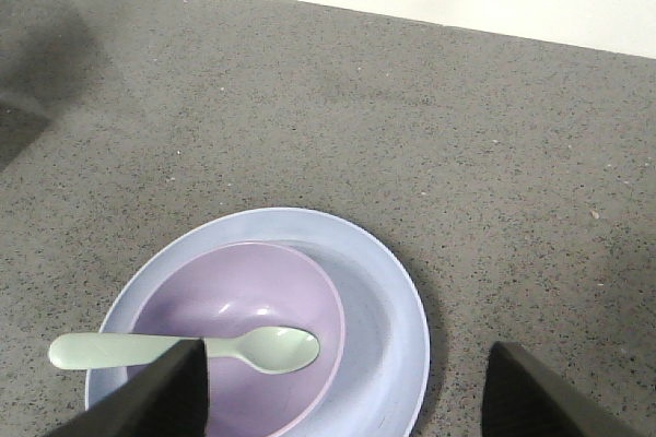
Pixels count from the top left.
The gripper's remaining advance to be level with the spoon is 209 millimeters.
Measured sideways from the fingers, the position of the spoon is 48 millimeters to the left.
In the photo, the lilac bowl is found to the left of the gripper.
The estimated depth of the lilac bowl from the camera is 380 millimeters.
